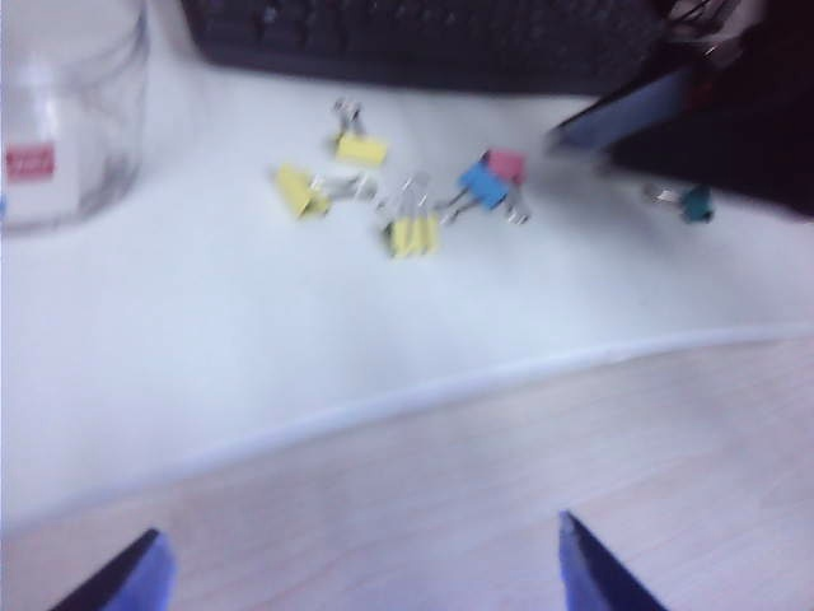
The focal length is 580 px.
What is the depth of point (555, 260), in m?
0.32
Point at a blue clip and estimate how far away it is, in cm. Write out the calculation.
Location: (478, 181)
Opposite edges: (467, 170), (501, 202)
Apparent span = sqrt((501 - 467)**2 + (202 - 170)**2) = 47 px
Physical span ~ 2.6 cm
Distance = focal length * physical span / apparent span = 580 * 2.6 / 47 = 32.1 cm
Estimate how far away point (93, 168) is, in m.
0.21
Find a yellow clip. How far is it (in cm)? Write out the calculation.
Location: (303, 200)
Opposite edges: (280, 167), (316, 213)
Apparent span = sqrt((316 - 280)**2 + (213 - 167)**2) = 58 px
Physical span ~ 2.7 cm
Distance = focal length * physical span / apparent span = 580 * 2.7 / 58 = 27.0 cm
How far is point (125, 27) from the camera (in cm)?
19.8
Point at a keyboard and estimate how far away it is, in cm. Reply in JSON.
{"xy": [471, 45], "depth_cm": 38.3}
